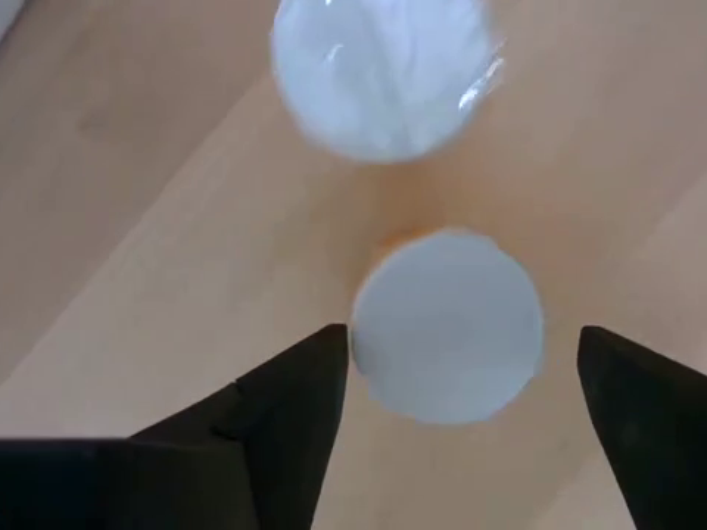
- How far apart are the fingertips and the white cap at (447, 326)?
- Estimated at 8 millimetres.
